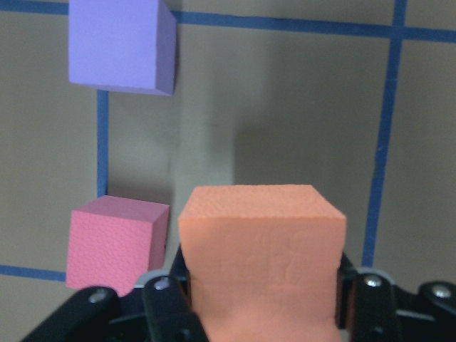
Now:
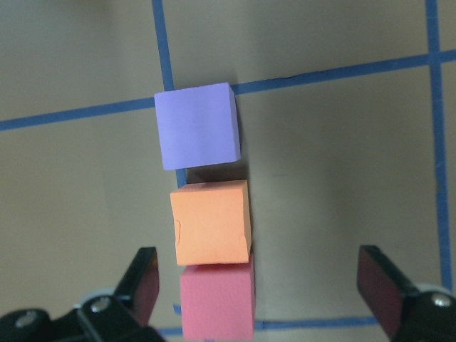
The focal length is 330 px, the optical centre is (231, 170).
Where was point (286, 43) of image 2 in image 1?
out of view
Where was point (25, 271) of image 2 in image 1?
out of view
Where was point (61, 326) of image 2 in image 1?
on the gripper
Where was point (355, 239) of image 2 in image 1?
hidden
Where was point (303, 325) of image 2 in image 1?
hidden
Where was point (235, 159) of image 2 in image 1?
moved
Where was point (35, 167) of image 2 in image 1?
out of view
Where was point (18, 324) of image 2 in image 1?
on the gripper
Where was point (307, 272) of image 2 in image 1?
hidden
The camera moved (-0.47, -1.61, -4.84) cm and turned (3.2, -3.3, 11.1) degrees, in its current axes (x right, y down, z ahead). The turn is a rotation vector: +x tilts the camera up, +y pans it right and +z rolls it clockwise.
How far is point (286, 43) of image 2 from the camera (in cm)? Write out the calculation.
In image 1: out of view, so can't triangulate
Estimated depth ≈ 30.4 cm
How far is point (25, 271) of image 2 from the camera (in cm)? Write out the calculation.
In image 1: out of view, so can't triangulate
Estimated depth ≈ 35.5 cm
